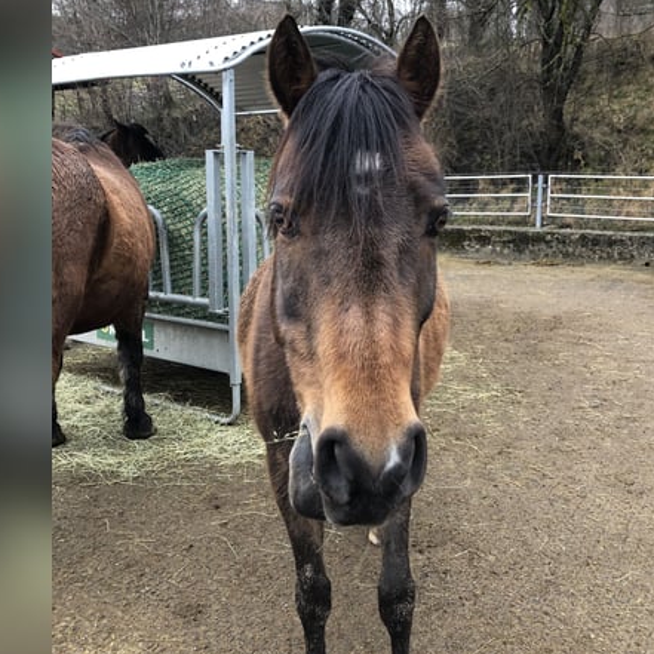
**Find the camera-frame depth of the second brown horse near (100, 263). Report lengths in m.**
approximately 3.48 m

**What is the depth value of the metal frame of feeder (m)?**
approximately 4.32 m

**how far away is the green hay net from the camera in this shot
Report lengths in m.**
approximately 4.51 m

